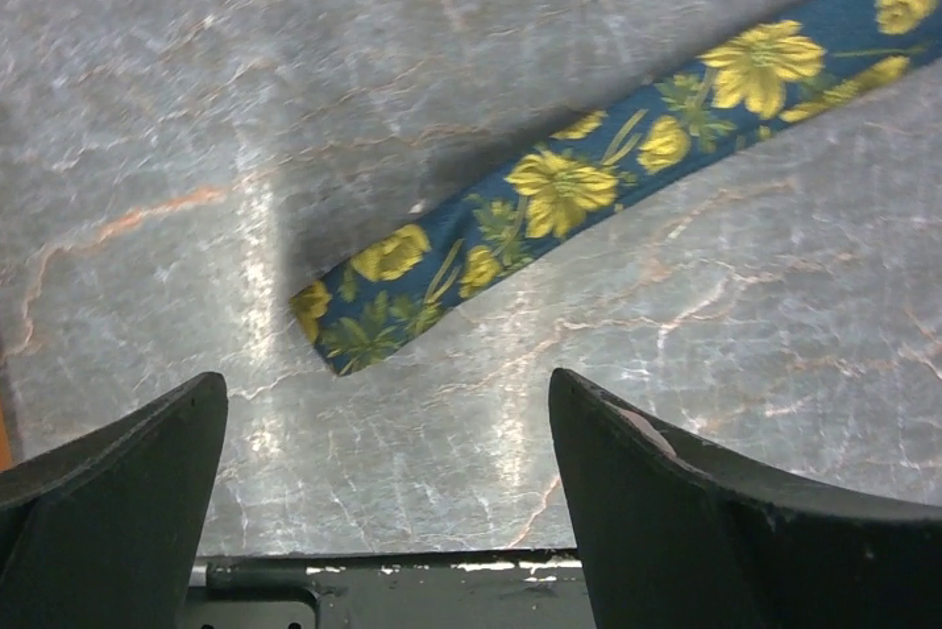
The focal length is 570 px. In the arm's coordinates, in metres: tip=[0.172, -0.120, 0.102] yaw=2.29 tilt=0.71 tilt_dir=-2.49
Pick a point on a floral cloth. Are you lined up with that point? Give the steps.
Floral cloth: pixel (842, 45)
Going straight down, the gripper lands at: (375, 331)
Offset right in the image ≈ 0.179 m
Offset up in the image ≈ 0.106 m
Image right, in the arm's axes = (cos(yaw), sin(yaw)) = (cos(2.29), sin(2.29)) = (-0.659, 0.752)
Image up, in the arm's axes = (-sin(yaw), cos(yaw)) = (-0.752, -0.659)
Move = offset right * image right + offset up * image up = 0.179 * (-0.659, 0.752) + 0.106 * (-0.752, -0.659) = (-0.198, 0.065) m
New position = tip + move = (0.172, -0.120) + (-0.198, 0.065) = (-0.026, -0.055) m
Length of the move = sqrt((-0.198)^2 + 0.065^2) = 0.208 m
Lined up (within 0.02 m)? 0.208 >= 0.02, so no
